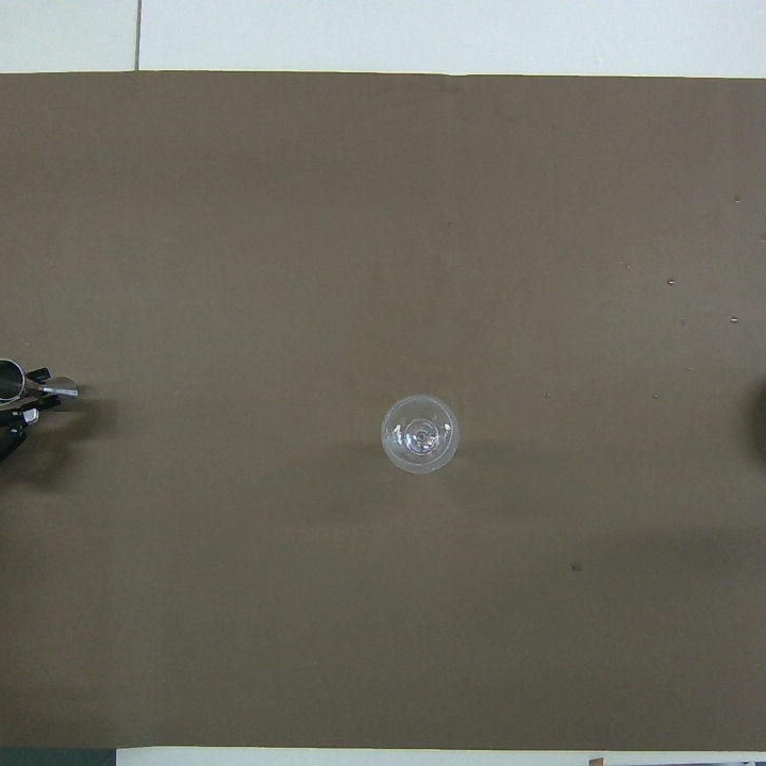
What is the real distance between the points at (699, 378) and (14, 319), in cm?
81.6
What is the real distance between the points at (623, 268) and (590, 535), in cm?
31.9
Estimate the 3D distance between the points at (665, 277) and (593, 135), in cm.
19.6
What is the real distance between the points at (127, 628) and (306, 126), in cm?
62.5
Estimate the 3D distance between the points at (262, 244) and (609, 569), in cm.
56.3
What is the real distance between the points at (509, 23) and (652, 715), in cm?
84.4
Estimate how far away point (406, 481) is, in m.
0.844
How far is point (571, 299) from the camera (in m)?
0.872
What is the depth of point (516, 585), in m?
0.830
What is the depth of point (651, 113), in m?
0.891
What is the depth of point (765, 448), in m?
0.848
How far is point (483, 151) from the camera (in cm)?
88.8
